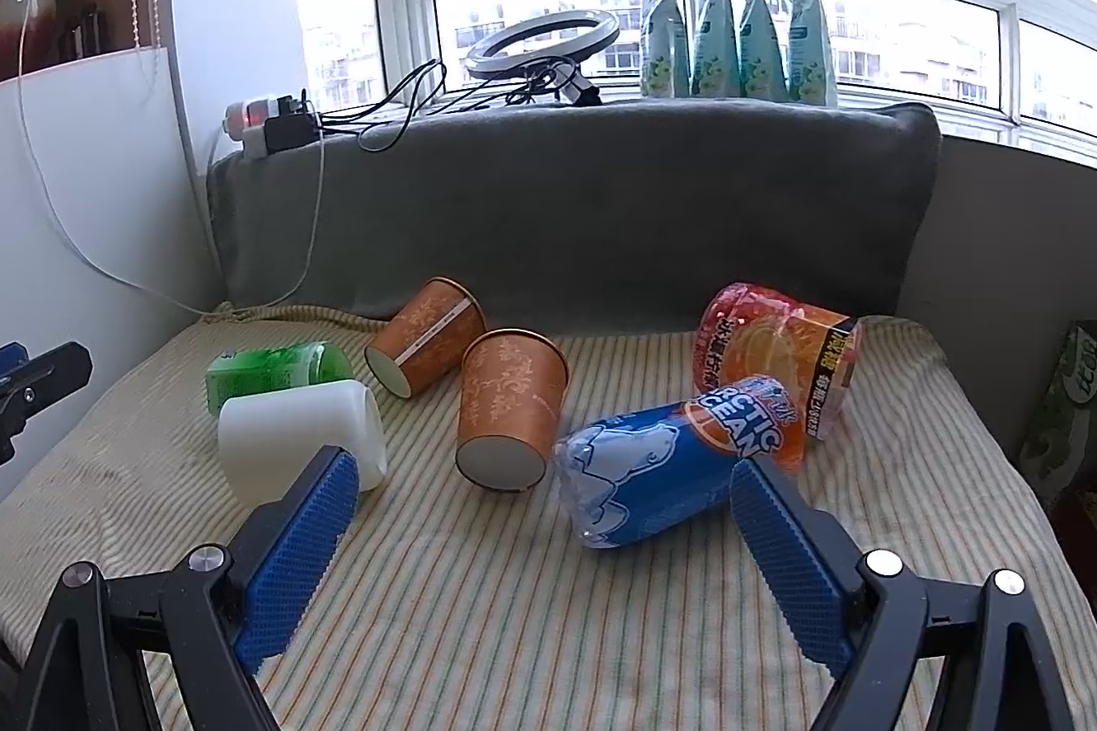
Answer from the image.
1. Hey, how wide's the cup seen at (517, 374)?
~5.8 cm
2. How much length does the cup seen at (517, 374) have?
~10.2 cm
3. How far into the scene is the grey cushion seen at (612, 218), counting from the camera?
~46.1 cm
